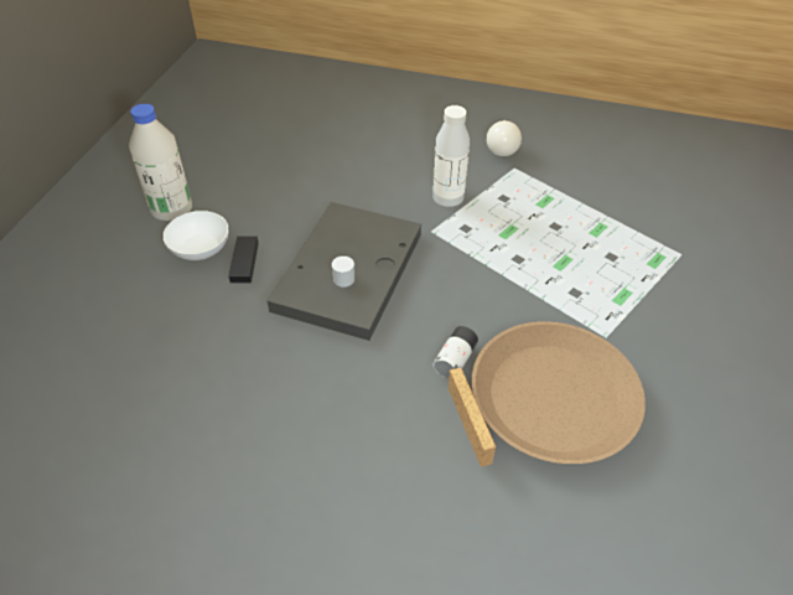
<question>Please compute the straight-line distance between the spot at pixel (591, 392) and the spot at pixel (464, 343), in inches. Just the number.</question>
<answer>6</answer>
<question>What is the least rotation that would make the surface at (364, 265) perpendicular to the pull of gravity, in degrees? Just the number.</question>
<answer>0</answer>
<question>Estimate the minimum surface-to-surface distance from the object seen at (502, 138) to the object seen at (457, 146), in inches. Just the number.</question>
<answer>4</answer>
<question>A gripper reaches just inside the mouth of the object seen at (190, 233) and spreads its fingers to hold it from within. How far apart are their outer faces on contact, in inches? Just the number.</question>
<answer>3</answer>
